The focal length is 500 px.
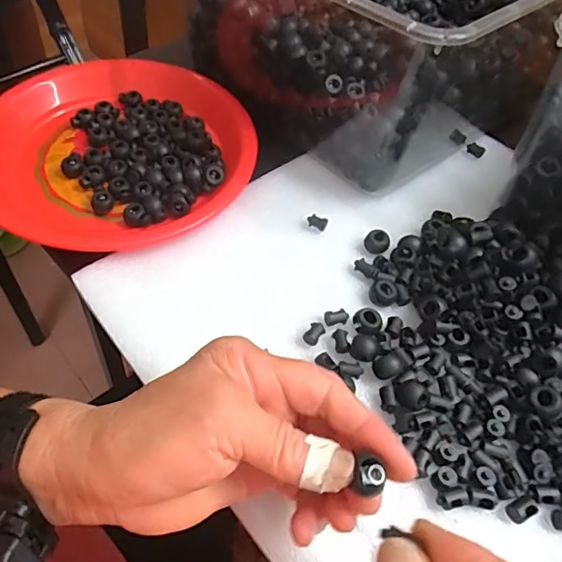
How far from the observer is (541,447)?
29.2cm

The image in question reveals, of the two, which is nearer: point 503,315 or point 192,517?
point 192,517

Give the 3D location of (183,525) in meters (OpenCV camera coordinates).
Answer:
(-0.046, 0.110, 0.226)

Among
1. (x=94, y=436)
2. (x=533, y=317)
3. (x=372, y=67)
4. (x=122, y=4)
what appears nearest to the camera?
(x=94, y=436)

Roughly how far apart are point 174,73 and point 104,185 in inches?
5.70

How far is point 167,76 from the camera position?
0.450m

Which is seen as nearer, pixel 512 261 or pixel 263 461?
pixel 263 461

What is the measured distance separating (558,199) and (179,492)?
310 millimetres

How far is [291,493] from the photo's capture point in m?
0.253

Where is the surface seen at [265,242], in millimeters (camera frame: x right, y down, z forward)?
(-14, -29, 369)

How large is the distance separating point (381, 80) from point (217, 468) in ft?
1.014

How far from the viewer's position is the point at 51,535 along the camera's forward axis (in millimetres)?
232

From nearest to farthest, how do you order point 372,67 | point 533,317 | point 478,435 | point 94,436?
point 94,436
point 478,435
point 533,317
point 372,67

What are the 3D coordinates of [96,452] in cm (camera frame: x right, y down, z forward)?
(-7.8, 7.2, 20.3)

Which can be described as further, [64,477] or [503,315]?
[503,315]

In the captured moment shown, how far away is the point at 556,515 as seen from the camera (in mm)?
279

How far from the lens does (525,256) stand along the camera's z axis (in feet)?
1.107

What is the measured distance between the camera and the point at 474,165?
459mm

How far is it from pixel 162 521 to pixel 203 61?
1.385ft

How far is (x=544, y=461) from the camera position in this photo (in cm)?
28.7

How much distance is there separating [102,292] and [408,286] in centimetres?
20.6

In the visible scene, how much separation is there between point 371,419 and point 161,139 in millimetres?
292

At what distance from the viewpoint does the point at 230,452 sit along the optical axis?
206mm
